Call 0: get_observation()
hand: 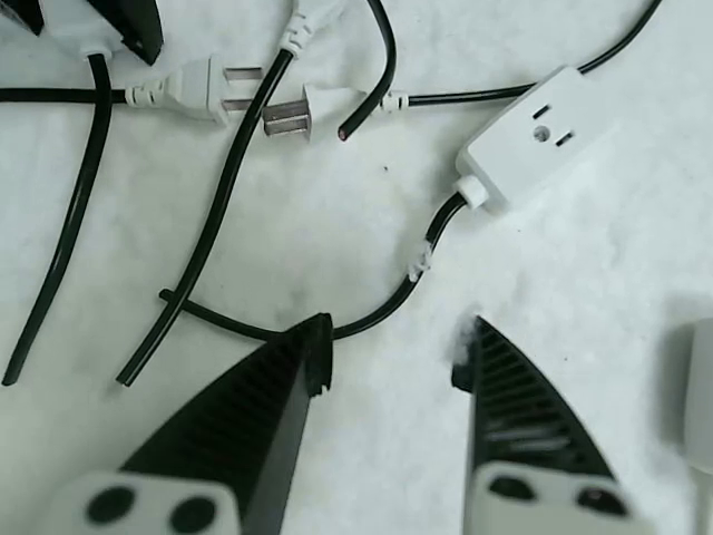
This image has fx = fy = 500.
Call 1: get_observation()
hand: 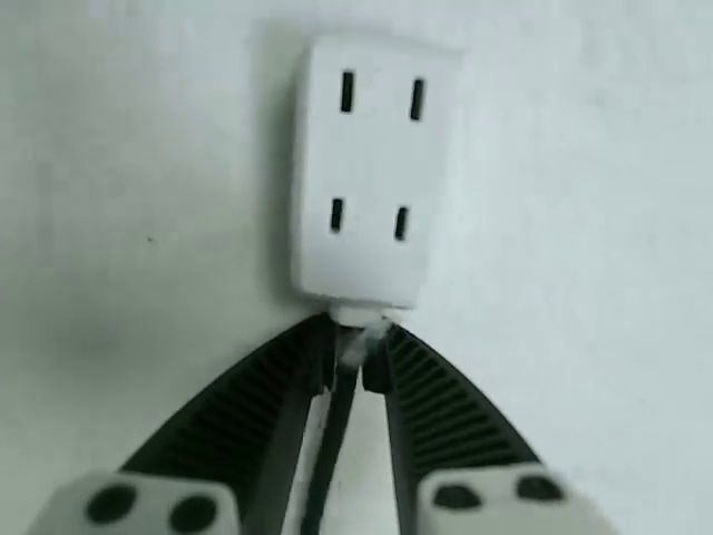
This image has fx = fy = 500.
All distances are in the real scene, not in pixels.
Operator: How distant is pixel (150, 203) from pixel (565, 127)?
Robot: 9.1 cm.
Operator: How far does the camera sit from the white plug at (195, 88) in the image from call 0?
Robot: 18.4 cm.
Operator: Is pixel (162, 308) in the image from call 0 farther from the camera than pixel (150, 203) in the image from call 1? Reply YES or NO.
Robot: YES.
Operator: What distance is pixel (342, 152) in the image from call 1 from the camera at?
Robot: 9.3 cm.
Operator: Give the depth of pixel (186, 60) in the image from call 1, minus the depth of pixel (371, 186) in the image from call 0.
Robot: -8.6 cm.
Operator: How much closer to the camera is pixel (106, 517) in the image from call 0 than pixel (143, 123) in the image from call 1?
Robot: 3.7 cm.
